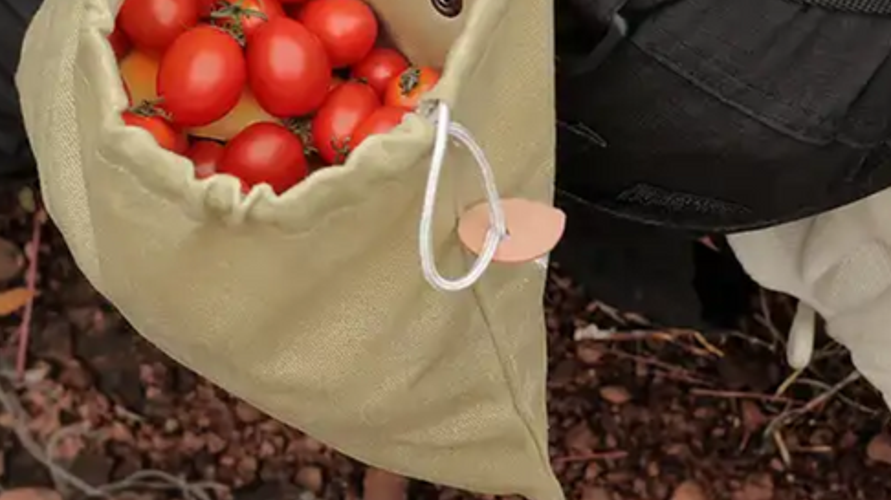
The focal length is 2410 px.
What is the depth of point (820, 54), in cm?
80.1
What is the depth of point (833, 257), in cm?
99.7
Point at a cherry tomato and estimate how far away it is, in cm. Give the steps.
Position in the image: (200, 76)
Endpoints: (180, 125), (220, 30)
Apparent size = √((220 - 180)² + (125 - 30)²) = 103 px
Real size ≈ 3.4 cm
Distance from the camera = focal length · real size / apparent size = 2410 · 3.4 / 103 = 79.6 cm
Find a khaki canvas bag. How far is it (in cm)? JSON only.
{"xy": [360, 224], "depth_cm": 72.9}
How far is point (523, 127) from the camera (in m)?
0.781
